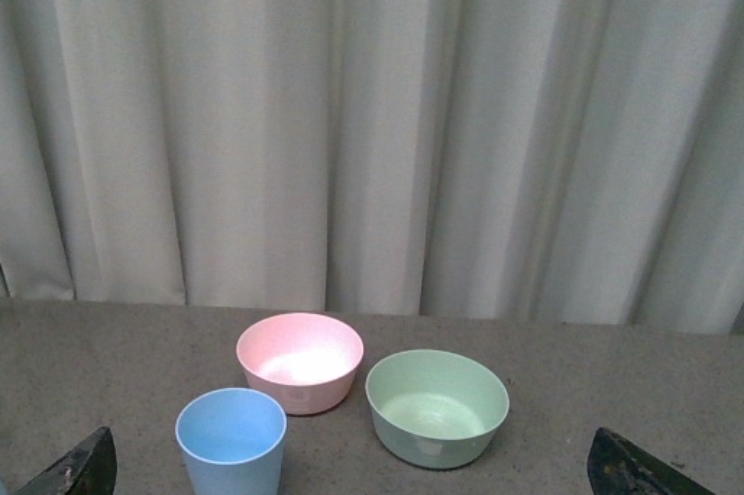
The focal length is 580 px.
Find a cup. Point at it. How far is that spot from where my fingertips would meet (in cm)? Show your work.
Where the fingertips would meet: pixel (338, 443), depth ≈ 10.0 cm
Cup: pixel (232, 429), depth ≈ 44.6 cm
Ahead = object depth - fingertip depth = 44.6 - 10.0 = 34.6 cm
Right of the fingertips ≈ -5.5 cm
Down from the fingertips ≈ 6.7 cm
Total distance = √(ahead² + right² + down²) = √(34.6² + (-5.5)² + 6.7²) = 35.7 cm
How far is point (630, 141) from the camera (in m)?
0.589
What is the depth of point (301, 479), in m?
0.467
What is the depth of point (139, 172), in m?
0.615
